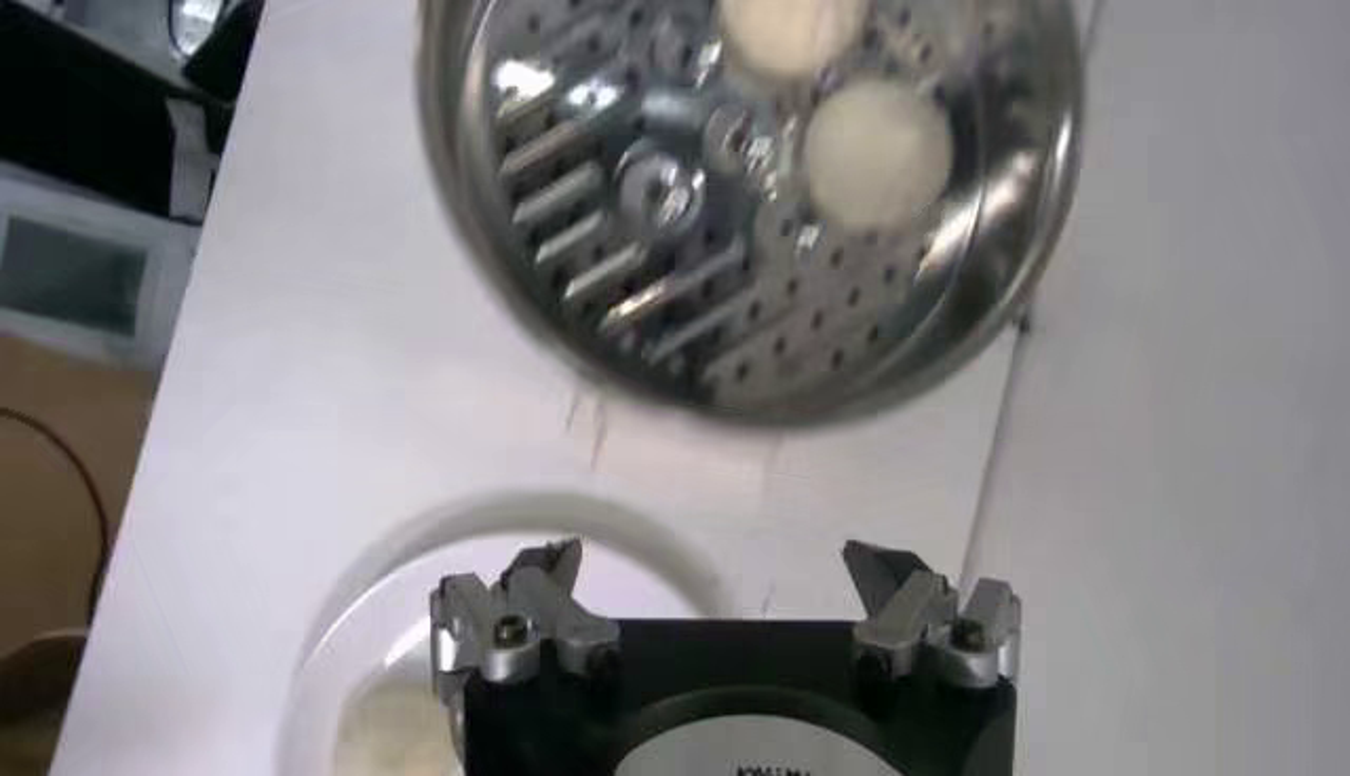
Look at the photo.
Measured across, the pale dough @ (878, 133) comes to 2.8 in.
